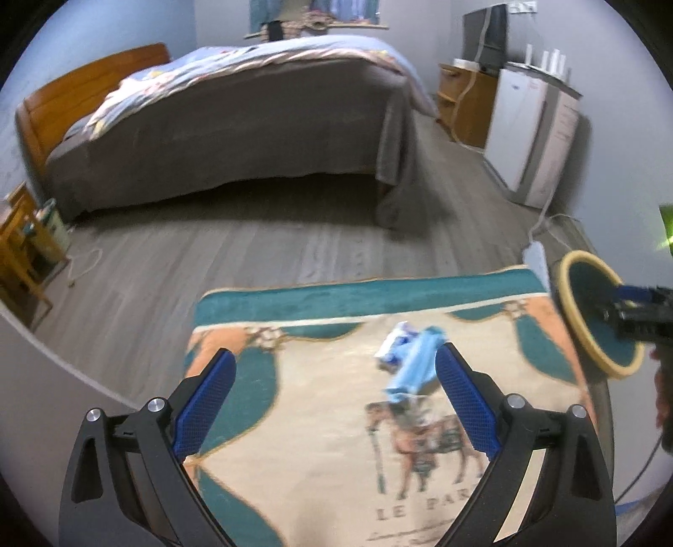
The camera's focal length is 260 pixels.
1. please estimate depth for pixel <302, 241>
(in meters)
0.713 m.
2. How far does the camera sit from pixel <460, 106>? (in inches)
43.4 in from the camera.
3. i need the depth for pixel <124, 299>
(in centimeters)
Somewhere near 58.5 cm.
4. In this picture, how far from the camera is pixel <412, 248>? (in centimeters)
The depth is 69.2 cm.
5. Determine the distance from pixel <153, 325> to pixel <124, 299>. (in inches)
Approximately 7.3 in.
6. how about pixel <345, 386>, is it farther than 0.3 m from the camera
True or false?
false
